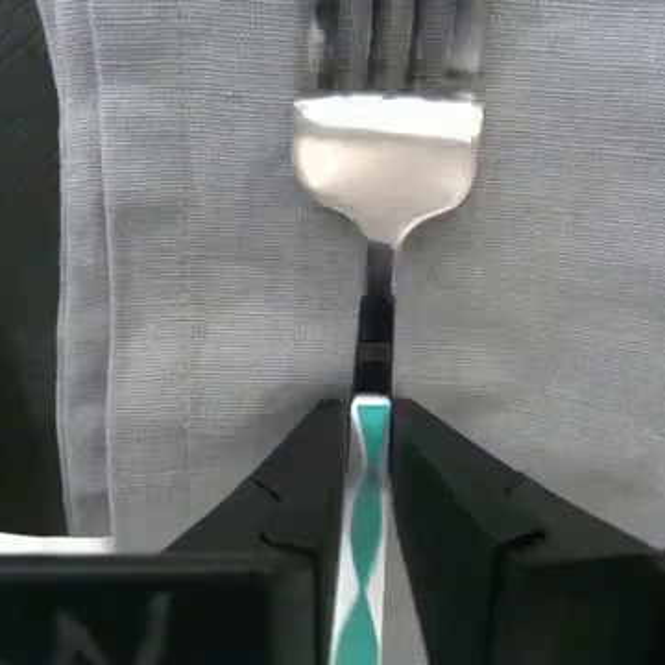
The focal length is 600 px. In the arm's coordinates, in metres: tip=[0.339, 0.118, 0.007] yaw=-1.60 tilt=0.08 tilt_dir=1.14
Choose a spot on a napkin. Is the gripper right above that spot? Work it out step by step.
Napkin: pixel (196, 261)
Going straight down, the gripper lands at: (376, 431)
Gap right in the image ~ -0.034 m
Gap up in the image ~ 0.030 m
Image right, in the arm's axes = (cos(yaw), sin(yaw)) = (cos(-1.60), sin(-1.60)) = (-0.029, -1.000)
Image up, in the arm's axes = (-sin(yaw), cos(yaw)) = (1.000, -0.029)
Move = gap right * image right + gap up * image up = -0.034 * (-0.029, -1.000) + 0.030 * (1.000, -0.029) = (0.031, 0.033) m
Target = tip + move = (0.339, 0.118) + (0.031, 0.033) = (0.370, 0.151) m
Length of the move = sqrt(0.031**2 + 0.033**2) = 0.045 m
Lined up (within 0.02 m)? 0.045 >= 0.02, so no
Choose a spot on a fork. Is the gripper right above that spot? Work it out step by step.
Fork: pixel (383, 156)
Going straight down, the gripper lands at: (376, 431)
Gap right in the image ~ -0.001 m
Gap up in the image ~ 0.049 m
Image right, in the arm's axes = (cos(yaw), sin(yaw)) = (cos(-1.60), sin(-1.60)) = (-0.029, -1.000)
Image up, in the arm's axes = (-sin(yaw), cos(yaw)) = (1.000, -0.029)
Move = gap right * image right + gap up * image up = -0.001 * (-0.029, -1.000) + 0.049 * (1.000, -0.029) = (0.049, 0.000) m
Target = tip + move = (0.339, 0.118) + (0.049, 0.000) = (0.388, 0.118) m
Length of the move = sqrt(0.049**2 + 0.000**2) = 0.049 m
Lined up (within 0.02 m)? 0.049 >= 0.02, so no
